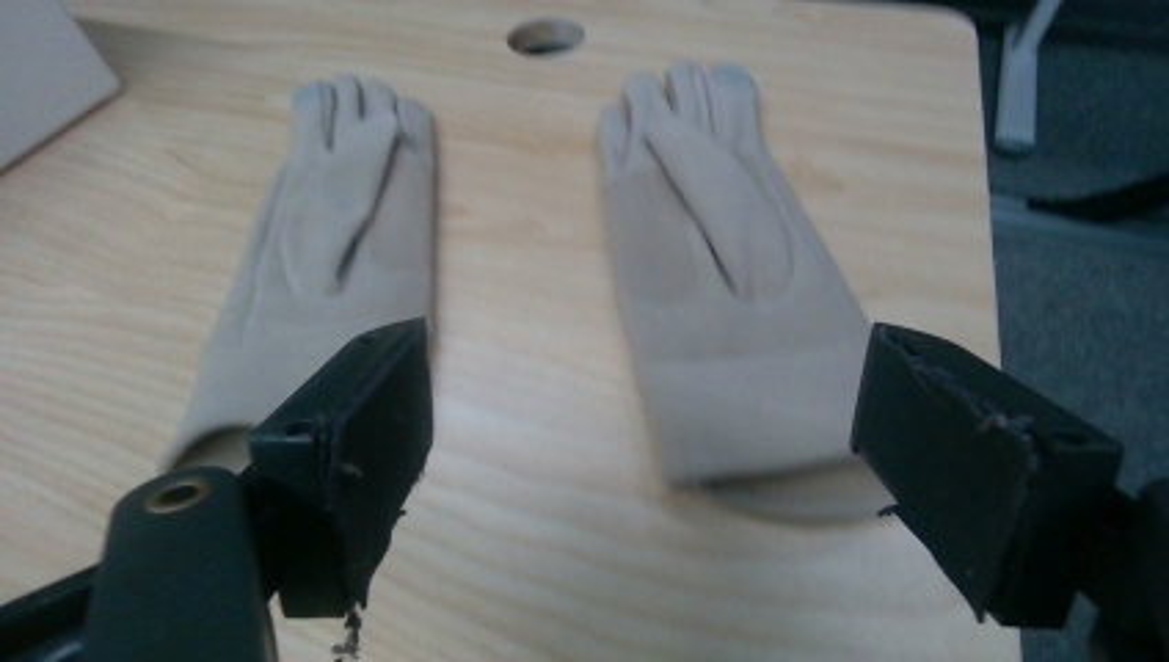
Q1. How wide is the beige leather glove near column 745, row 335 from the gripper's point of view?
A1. 8.9 cm

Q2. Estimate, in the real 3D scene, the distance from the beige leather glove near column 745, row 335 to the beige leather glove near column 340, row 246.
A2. That's roughly 16.8 cm.

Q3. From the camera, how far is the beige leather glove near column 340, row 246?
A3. 25.1 cm, roughly.

